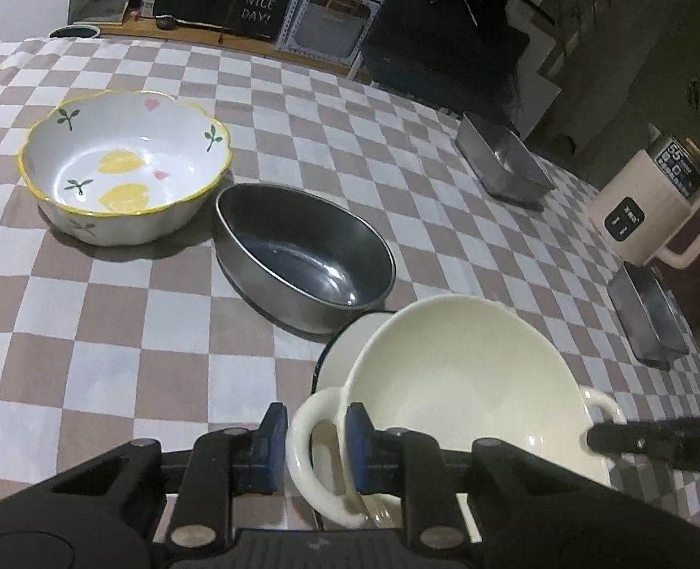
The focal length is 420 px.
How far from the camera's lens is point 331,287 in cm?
28.9

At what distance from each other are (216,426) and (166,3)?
6.802 ft

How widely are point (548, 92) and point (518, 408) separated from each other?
98.10 inches

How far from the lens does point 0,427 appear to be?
0.480 ft

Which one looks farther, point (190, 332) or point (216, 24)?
point (216, 24)

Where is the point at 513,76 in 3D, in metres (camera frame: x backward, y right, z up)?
(-2.011, 0.916, 1.155)

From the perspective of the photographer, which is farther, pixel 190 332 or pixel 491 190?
pixel 491 190

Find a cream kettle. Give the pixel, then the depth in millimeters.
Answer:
[659,208], 524 millimeters

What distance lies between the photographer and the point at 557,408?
0.227 meters

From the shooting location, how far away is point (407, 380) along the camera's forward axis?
0.690 feet

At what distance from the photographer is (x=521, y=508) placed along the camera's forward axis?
0.065 metres

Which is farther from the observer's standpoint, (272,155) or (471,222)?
(471,222)

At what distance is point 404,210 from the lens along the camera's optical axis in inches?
15.38

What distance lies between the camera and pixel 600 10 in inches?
66.81

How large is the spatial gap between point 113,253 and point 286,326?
121 millimetres

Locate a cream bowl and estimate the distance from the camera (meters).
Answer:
[466, 384], 0.231 meters

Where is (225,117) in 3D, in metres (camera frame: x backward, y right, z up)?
(-0.376, -0.117, 0.165)

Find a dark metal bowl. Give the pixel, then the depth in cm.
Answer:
[308, 265], 29.1 cm

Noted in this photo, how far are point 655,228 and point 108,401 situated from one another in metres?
0.727

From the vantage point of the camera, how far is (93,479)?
0.236 ft
